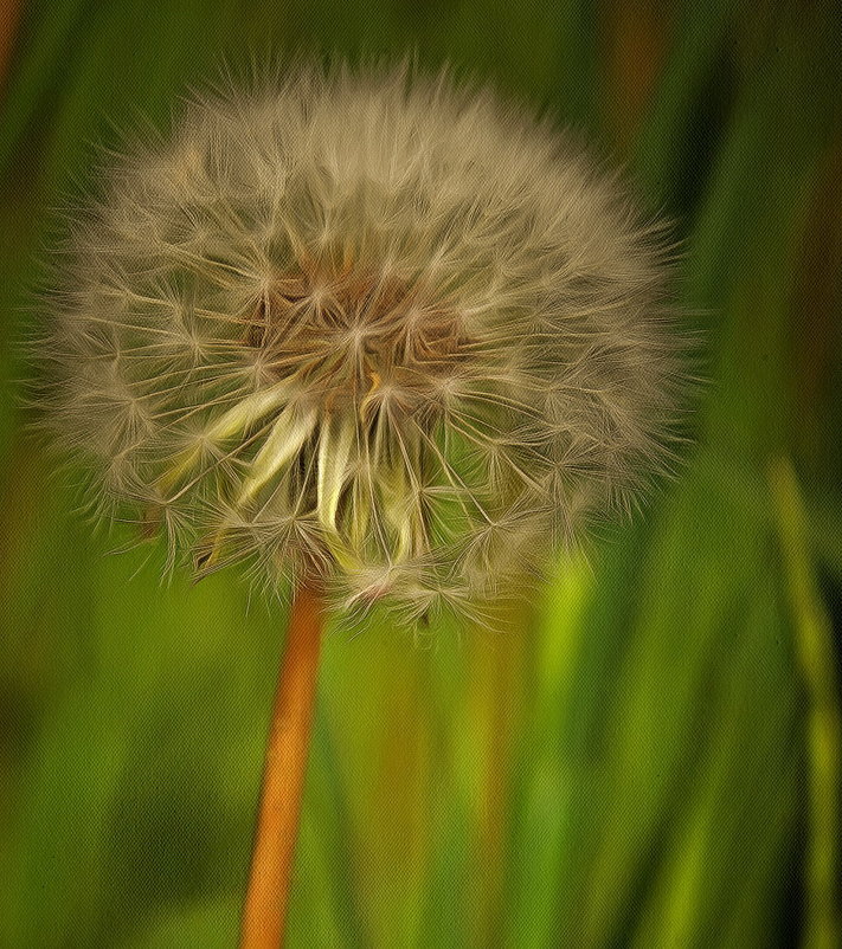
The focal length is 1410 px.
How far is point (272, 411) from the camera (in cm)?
10.0
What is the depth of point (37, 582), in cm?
11.0
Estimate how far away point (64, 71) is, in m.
0.112
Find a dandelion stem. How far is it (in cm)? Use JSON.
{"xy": [282, 778], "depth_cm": 9.9}
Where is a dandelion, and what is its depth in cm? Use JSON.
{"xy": [362, 340], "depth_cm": 9.8}
